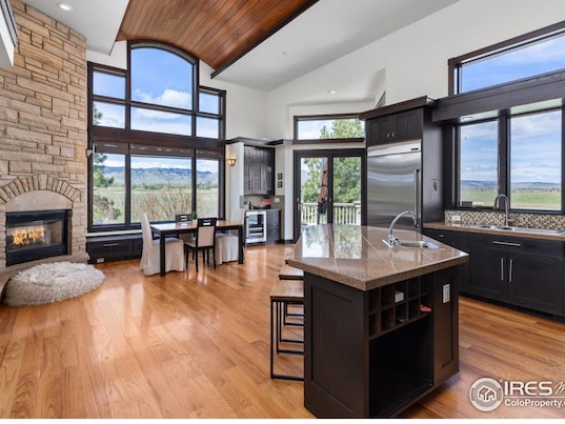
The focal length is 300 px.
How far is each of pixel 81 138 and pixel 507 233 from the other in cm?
621

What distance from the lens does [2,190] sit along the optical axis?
12.5 ft

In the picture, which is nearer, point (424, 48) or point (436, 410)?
point (436, 410)

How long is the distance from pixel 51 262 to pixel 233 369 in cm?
374

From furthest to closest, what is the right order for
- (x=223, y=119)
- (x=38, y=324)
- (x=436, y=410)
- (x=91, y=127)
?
(x=223, y=119) → (x=91, y=127) → (x=38, y=324) → (x=436, y=410)

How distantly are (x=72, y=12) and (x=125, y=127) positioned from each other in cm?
218

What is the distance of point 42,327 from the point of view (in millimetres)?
2733

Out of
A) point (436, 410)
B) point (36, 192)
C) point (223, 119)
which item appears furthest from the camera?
point (223, 119)

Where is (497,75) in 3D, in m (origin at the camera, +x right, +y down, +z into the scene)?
(2.79, -1.80, 4.06)

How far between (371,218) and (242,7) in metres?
4.17

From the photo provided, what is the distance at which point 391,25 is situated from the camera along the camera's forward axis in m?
4.91

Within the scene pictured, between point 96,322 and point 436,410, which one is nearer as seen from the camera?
point 436,410

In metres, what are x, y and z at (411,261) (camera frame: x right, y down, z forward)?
(0.78, 0.30, 1.89)

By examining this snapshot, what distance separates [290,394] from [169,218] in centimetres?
551

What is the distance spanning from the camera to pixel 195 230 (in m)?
4.82

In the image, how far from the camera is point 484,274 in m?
3.67

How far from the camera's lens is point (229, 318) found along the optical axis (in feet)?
10.1

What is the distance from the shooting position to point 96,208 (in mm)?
5616

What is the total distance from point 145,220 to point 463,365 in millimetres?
4345

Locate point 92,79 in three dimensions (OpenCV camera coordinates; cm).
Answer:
(-372, -258, 545)

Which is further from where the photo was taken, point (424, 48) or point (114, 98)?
point (114, 98)

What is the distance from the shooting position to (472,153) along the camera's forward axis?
14.2ft

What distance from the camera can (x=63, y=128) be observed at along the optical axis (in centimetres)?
449
